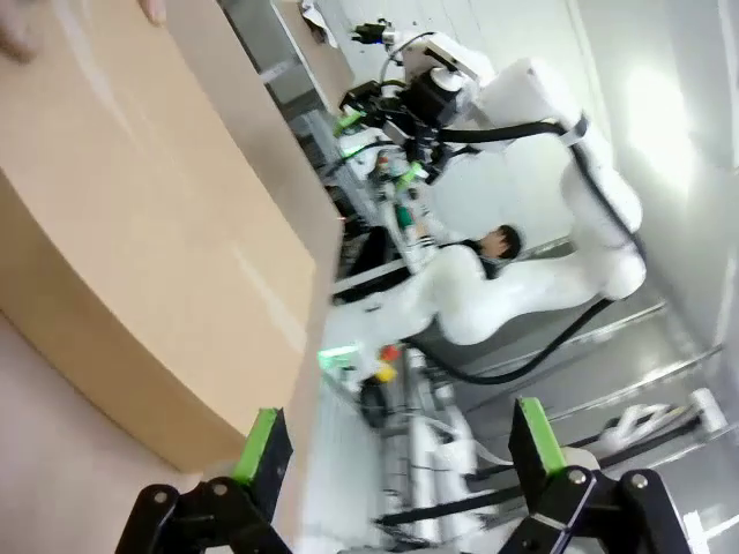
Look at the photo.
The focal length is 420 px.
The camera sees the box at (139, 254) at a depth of 221 mm.
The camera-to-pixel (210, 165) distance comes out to 324 mm.
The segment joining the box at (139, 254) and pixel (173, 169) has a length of 84 mm.
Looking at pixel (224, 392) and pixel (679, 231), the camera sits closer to pixel (224, 392).
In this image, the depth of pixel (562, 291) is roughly 752 mm.
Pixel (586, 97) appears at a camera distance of 2658 mm.
